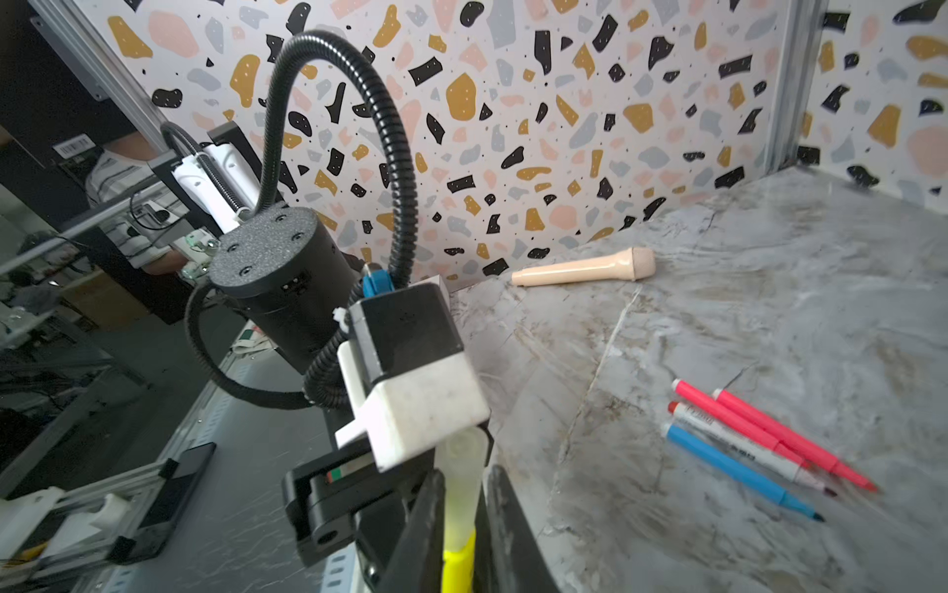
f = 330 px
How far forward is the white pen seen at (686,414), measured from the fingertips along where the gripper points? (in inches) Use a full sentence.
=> For the fingertips to be even with the white pen seen at (686,414), the arm must advance 7.9 inches.
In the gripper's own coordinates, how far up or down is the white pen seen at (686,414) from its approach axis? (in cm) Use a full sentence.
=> The up/down offset of the white pen seen at (686,414) from the tool axis, in the tool frame, is 17.4 centimeters down.
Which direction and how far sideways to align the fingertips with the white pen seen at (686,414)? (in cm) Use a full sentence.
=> For the fingers to line up with the white pen seen at (686,414), the hand should shift 22.9 centimeters right.
